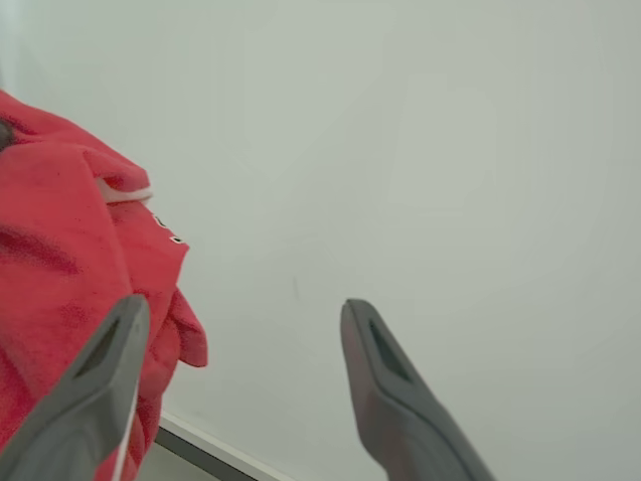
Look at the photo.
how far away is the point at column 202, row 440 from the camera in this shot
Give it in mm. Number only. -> 798
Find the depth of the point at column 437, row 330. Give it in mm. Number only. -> 613
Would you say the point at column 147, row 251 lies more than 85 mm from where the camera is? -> Yep
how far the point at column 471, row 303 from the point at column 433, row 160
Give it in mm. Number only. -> 171
